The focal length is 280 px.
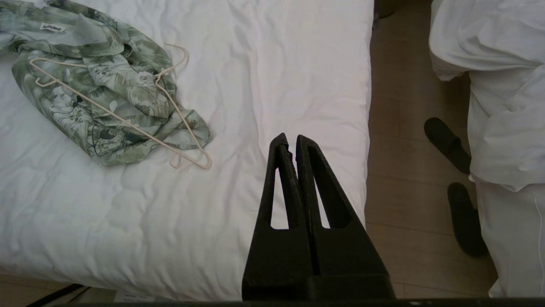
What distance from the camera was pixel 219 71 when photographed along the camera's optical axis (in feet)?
1.945

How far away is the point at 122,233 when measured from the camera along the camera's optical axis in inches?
17.81

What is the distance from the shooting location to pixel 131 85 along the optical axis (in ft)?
1.637

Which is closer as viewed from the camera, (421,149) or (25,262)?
(25,262)

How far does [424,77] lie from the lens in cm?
138.7

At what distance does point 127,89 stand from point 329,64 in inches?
16.53

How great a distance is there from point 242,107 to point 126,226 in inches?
11.89

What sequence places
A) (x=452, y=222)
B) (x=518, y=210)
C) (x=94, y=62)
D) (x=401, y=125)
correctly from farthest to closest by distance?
(x=401, y=125), (x=452, y=222), (x=518, y=210), (x=94, y=62)

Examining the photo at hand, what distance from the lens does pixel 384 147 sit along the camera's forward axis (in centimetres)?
121.0

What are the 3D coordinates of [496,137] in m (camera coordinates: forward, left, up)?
(0.698, -0.577, 0.045)

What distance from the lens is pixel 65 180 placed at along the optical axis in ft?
1.578

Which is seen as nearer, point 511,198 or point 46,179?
point 46,179

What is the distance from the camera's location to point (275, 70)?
600 mm

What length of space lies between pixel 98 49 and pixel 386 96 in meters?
1.205

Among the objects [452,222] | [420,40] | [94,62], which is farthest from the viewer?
[420,40]

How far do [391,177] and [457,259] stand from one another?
38.2 cm

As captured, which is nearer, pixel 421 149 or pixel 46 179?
pixel 46 179

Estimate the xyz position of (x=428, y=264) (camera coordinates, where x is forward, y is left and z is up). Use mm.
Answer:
(1005, -574, -408)

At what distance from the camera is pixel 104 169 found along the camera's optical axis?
493mm

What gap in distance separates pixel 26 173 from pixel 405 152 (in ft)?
4.104

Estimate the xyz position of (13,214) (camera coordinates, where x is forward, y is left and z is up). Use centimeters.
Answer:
(45.4, 43.7, -10.0)

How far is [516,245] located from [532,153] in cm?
23.4

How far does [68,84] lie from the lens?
1.713 feet
